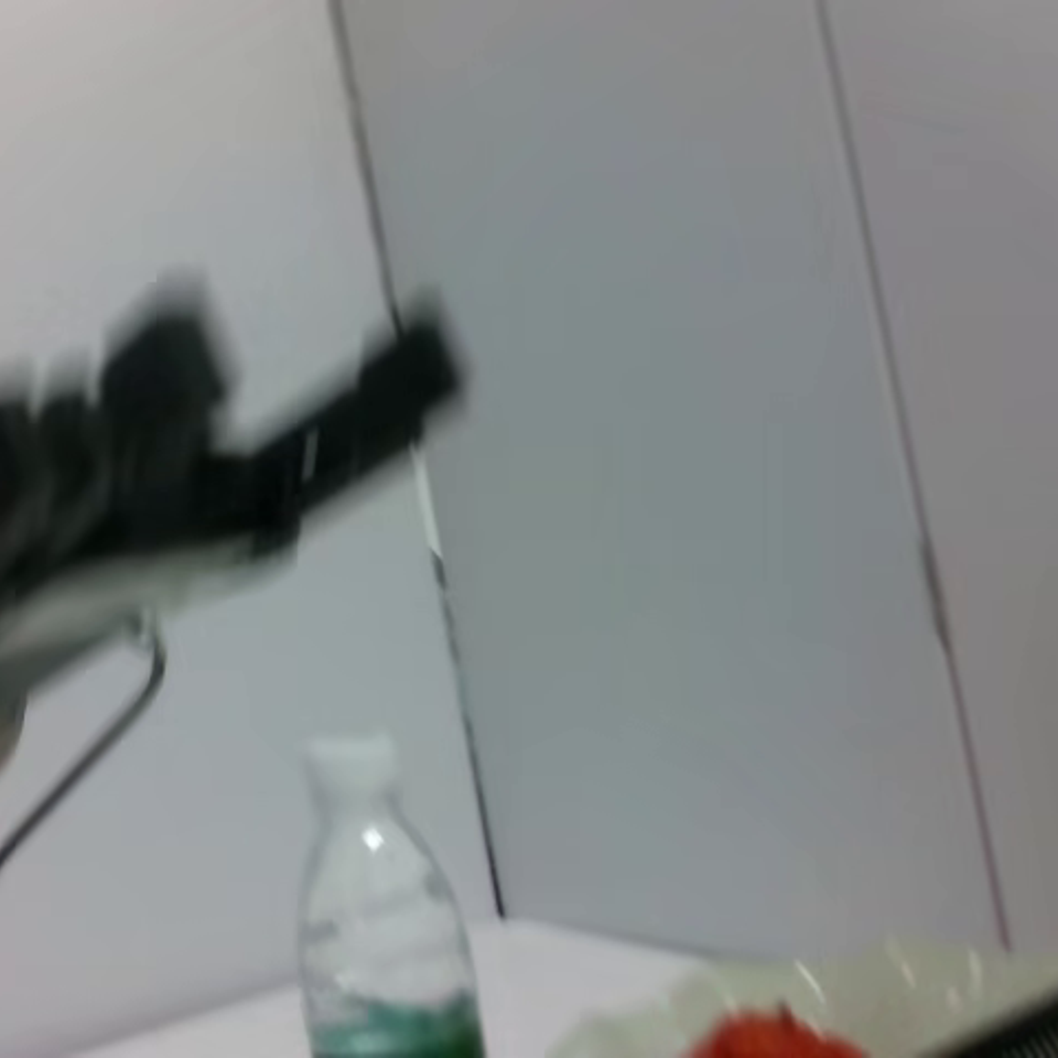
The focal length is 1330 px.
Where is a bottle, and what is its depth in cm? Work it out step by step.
Pixel: (375, 929)
Edges: (300, 908), (453, 893)
Span in the image = sqrt((453 - 300)^2 + (908 - 893)^2) = 154 px
Physical span ≈ 5.3 cm
Depth = focal length * physical span / span in the image = 1330 * 5.3 / 154 = 45.8 cm
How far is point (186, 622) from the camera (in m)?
0.86
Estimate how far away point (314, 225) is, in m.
0.94
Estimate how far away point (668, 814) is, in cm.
77.9
